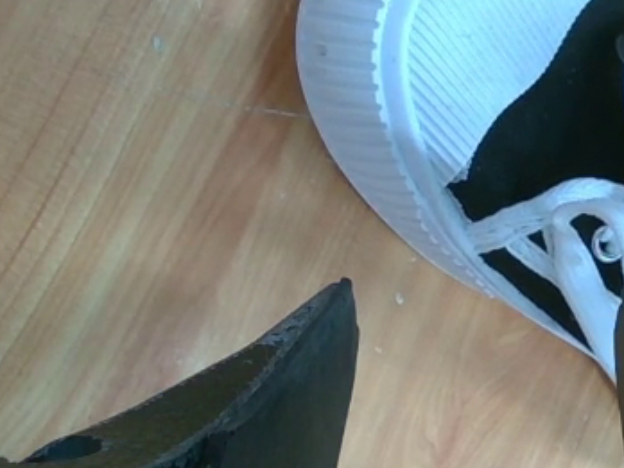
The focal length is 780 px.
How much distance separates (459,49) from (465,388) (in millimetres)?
111

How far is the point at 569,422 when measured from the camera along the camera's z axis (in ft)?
0.826

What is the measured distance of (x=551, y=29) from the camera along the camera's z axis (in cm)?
17.2

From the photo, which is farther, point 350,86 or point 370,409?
point 370,409

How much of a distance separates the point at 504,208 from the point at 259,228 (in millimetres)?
60

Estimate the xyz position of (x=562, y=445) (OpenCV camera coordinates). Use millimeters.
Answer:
(84, 72, 252)

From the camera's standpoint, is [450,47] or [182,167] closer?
[450,47]

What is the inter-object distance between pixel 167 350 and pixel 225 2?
80mm

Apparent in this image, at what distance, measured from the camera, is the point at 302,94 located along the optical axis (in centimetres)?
19.3

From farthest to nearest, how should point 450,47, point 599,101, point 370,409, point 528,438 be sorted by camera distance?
1. point 528,438
2. point 370,409
3. point 599,101
4. point 450,47

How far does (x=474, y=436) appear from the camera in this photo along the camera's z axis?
0.234 m

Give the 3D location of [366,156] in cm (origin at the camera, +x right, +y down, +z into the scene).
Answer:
(1.3, -1.7, 17.7)

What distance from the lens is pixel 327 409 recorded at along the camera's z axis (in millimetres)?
122

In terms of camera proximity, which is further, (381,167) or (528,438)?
(528,438)

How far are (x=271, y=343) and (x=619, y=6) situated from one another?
5.03 inches

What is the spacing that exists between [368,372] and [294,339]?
0.345 feet

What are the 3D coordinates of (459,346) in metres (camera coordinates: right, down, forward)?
(0.044, 0.033, 0.226)

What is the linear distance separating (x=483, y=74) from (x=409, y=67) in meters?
0.018

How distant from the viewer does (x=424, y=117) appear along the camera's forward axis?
16.4 cm

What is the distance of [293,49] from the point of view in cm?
19.0

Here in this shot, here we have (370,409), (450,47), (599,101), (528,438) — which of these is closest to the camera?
(450,47)

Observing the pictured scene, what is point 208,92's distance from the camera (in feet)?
0.603

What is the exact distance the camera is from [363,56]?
0.161 meters
